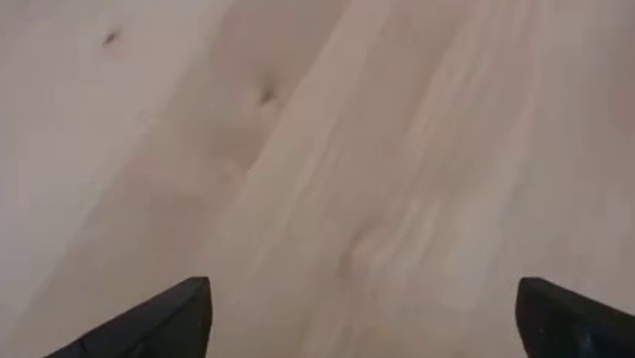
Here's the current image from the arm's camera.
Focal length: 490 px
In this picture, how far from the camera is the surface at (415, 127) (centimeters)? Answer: About 17.6 cm
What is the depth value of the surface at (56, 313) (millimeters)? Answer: About 161 mm
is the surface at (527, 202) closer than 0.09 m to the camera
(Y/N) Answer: N
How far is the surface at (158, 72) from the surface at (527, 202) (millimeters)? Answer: About 147 mm
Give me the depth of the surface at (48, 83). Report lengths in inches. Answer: About 7.9 in
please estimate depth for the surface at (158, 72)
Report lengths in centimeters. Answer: About 19.7 cm
